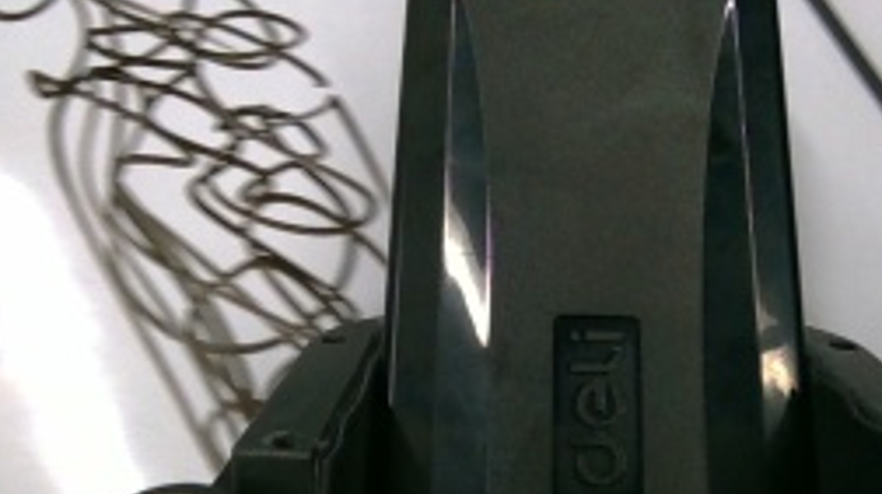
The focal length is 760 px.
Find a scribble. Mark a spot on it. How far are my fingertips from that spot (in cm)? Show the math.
Where the fingertips would meet: pixel (559, 362), depth ≈ 11.2 cm
Scribble: pixel (225, 187), depth ≈ 12.0 cm
Ahead = object depth - fingertip depth = 12.0 - 11.2 = 0.8 cm
Right of the fingertips ≈ -5.2 cm
Down from the fingertips ≈ -2.7 cm
Total distance = √(ahead² + right² + down²) = √(0.8² + (-5.2)² + (-2.7)²) = 5.9 cm
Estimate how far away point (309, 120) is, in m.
0.124
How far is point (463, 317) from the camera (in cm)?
7.7
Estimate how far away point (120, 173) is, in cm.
11.9
